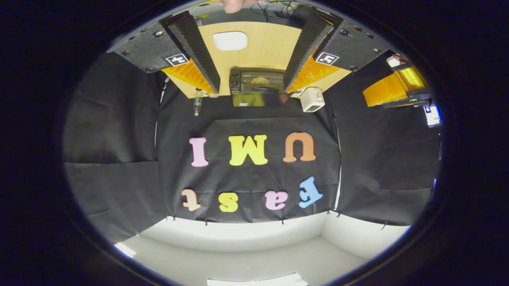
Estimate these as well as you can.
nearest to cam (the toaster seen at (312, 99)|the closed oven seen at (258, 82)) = The closed oven
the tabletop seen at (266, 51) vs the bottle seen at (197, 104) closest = The tabletop
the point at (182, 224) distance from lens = 1081mm
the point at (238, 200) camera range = 1144mm
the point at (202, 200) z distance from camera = 1116mm
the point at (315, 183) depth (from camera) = 1042mm
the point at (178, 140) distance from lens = 1105mm
